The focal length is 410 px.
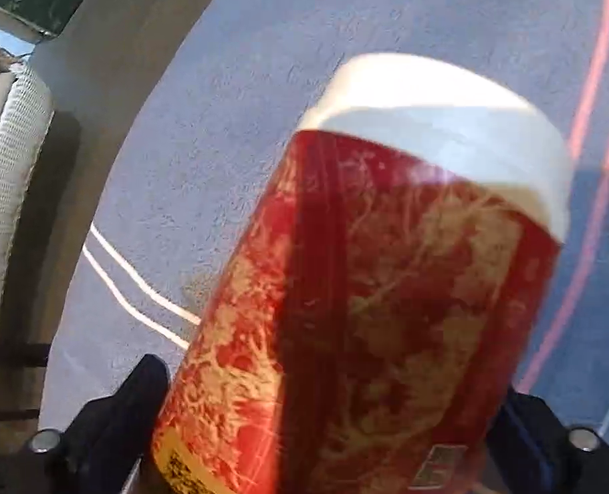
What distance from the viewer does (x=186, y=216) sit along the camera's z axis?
0.563 ft

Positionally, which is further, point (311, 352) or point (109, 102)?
point (109, 102)

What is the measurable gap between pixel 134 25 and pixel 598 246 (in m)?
1.423

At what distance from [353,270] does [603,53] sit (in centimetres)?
12.0

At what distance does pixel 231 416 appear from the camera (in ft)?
0.228

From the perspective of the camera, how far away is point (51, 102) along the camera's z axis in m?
0.891

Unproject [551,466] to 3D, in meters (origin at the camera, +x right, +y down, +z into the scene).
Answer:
(0.049, 0.044, 0.063)

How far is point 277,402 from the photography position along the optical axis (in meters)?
0.068

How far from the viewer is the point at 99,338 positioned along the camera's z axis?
0.632 ft

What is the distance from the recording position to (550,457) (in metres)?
0.064

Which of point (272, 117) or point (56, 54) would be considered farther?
point (56, 54)

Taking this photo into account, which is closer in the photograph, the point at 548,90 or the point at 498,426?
the point at 498,426

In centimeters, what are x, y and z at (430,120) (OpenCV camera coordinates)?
(2.2, -2.2, 6.7)

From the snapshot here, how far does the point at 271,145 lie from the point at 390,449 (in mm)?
118

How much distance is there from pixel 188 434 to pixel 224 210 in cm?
10.3

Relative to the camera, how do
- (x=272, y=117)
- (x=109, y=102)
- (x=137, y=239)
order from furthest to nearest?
(x=109, y=102), (x=137, y=239), (x=272, y=117)

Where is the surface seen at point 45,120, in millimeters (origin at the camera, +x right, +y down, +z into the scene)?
(-676, -328, 880)

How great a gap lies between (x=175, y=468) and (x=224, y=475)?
13mm

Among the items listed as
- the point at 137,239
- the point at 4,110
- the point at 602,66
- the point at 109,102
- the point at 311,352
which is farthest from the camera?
the point at 109,102

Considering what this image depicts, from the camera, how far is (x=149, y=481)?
7.7cm

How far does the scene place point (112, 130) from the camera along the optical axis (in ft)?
3.457

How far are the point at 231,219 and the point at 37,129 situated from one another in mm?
1001

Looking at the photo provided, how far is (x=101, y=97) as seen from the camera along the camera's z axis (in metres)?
1.130
